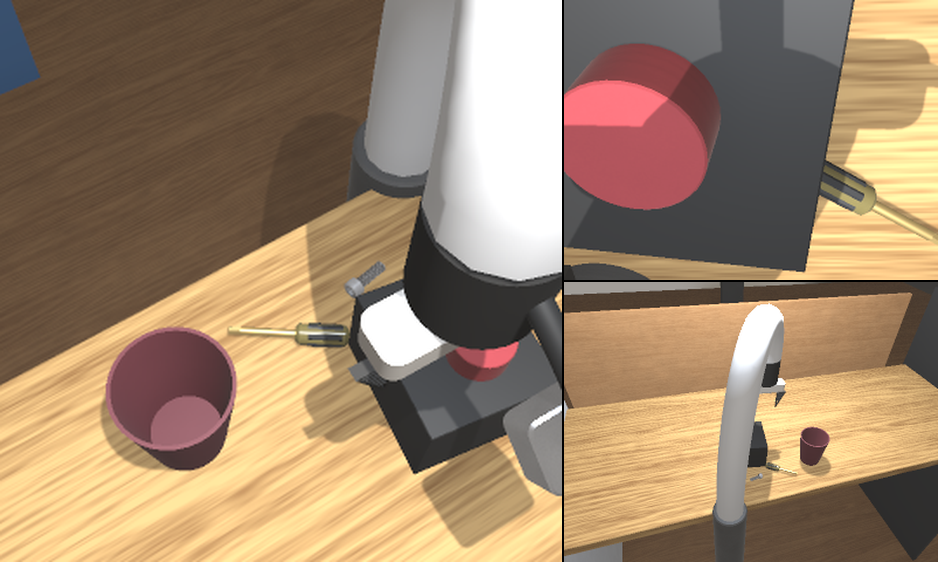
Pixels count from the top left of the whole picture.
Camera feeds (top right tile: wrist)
line length pixel 768,56 to the box at 714,16: 1.9cm
the box at 714,16 depth: 14.8cm
Euclidean distance the cylinder at 637,127 to the screwdriver at 864,201: 15.8cm
